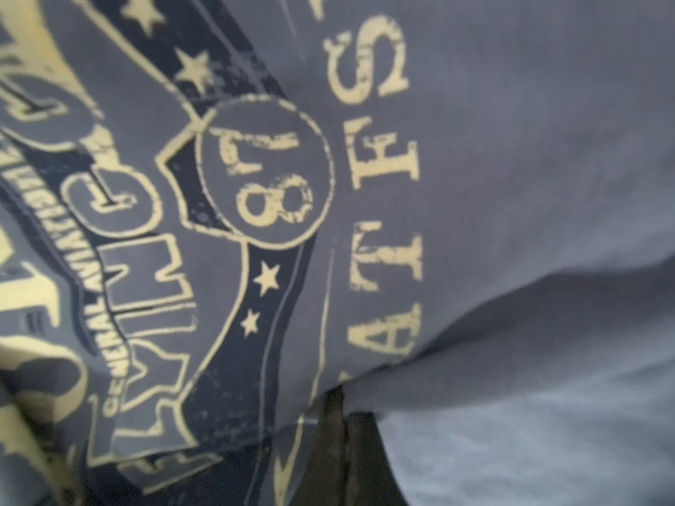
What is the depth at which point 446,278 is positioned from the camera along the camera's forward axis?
8.1cm

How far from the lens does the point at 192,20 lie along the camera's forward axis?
0.202 ft

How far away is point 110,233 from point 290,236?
1.90 inches

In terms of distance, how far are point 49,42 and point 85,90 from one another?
0.033ft

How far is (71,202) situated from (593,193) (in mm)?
135

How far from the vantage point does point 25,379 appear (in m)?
0.089

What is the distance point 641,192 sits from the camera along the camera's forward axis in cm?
7.0

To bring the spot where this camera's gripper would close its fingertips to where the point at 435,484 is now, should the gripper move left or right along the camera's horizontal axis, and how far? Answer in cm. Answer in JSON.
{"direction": "right", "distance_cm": 3.6}

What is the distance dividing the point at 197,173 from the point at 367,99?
47mm

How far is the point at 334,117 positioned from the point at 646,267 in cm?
9.6

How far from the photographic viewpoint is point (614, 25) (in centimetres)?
6.1

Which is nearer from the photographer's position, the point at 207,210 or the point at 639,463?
the point at 207,210

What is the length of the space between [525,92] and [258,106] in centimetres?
6.5

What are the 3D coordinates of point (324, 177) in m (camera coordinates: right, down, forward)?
(-0.003, -0.019, 0.074)

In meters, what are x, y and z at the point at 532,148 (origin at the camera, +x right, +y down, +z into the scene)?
(0.049, -0.025, 0.070)

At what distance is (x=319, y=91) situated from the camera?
0.223ft

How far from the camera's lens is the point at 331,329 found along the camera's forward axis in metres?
0.087

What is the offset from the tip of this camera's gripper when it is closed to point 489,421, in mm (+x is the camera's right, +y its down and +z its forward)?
(52, 7, 3)

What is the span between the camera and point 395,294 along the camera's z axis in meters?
0.083

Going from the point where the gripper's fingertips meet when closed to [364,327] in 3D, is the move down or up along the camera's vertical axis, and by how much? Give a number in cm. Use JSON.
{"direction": "up", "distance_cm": 2.7}

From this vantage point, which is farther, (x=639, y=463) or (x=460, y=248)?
(x=639, y=463)

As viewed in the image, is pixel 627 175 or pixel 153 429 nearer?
pixel 627 175

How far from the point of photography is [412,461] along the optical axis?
10.5cm

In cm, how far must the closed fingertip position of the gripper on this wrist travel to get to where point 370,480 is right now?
3.7

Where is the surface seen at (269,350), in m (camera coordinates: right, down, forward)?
(-0.021, 0.028, 0.089)
